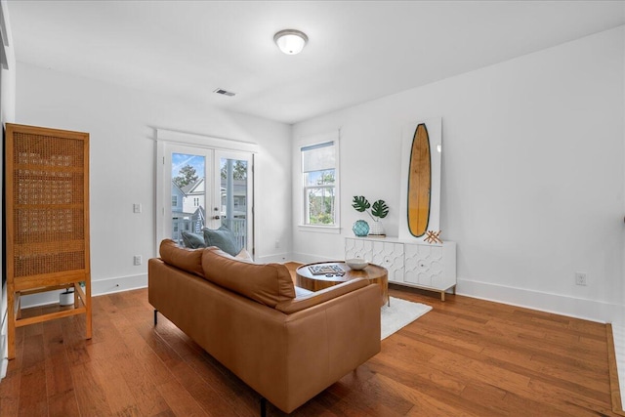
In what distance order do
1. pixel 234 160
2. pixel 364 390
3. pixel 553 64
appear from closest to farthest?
pixel 364 390 < pixel 553 64 < pixel 234 160

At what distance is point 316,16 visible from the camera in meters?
2.49

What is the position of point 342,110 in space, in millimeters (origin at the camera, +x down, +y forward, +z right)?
(-1567, 4969, 478)

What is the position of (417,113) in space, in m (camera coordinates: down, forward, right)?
(-1.24, 4.07, 1.38)

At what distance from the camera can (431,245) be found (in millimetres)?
3533

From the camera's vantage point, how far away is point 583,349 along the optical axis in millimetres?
2309

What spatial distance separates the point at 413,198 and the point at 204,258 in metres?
2.81

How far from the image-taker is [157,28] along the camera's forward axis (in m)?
2.67

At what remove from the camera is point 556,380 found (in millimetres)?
1910

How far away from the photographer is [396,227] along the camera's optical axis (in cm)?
426

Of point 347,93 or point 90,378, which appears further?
point 347,93

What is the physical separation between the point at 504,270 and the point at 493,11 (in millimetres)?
2498

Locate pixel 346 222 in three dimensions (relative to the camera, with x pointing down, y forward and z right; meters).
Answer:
(0.22, 4.95, 0.54)

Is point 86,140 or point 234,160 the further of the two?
point 234,160

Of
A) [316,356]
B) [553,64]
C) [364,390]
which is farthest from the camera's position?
[553,64]

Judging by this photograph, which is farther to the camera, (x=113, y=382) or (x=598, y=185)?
(x=598, y=185)

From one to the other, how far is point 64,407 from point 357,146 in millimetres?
4219

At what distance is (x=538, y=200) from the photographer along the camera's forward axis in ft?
10.3

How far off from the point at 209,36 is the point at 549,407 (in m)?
3.59

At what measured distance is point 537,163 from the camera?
315 cm

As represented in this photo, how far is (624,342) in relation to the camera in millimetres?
2361

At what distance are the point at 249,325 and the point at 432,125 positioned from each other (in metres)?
3.39

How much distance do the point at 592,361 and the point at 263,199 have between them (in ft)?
14.7
